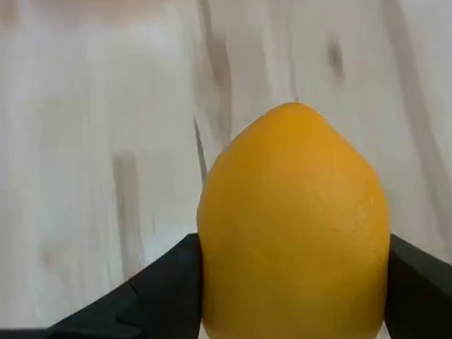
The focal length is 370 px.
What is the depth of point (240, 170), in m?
0.090
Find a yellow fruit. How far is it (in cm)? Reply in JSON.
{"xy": [292, 212], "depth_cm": 8.3}
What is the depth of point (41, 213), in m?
0.181
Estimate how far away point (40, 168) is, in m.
0.185
